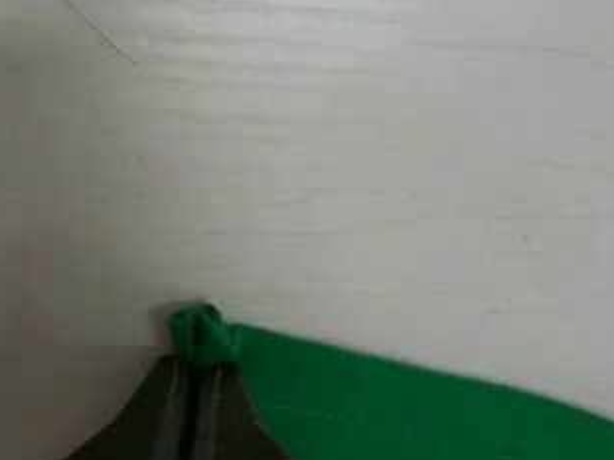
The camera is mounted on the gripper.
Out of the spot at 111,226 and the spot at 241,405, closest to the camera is the spot at 241,405.
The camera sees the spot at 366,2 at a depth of 142 millimeters.
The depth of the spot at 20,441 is 142 millimeters.
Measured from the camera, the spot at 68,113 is 131 millimeters away.
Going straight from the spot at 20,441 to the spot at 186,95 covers 72 millimeters.
